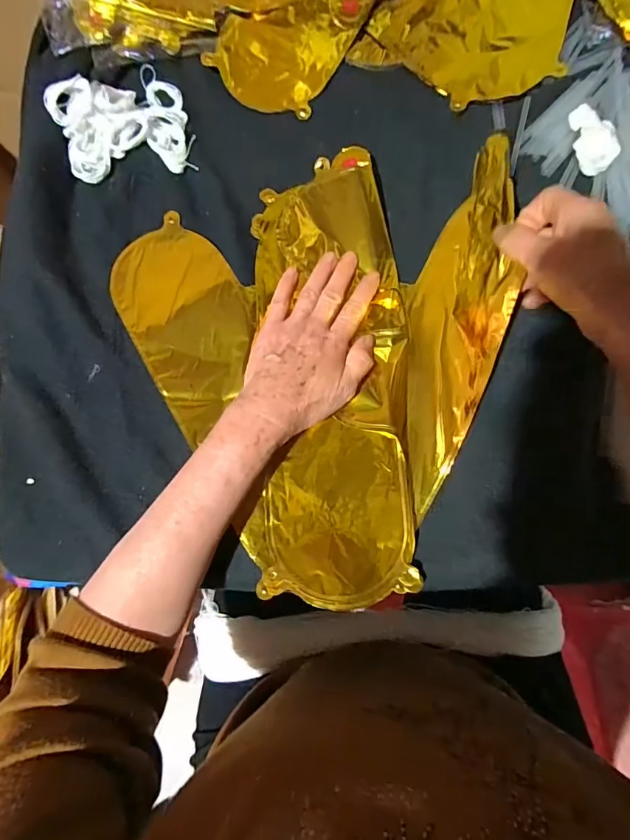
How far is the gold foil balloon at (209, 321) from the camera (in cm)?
38.0
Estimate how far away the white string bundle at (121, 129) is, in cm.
43.6
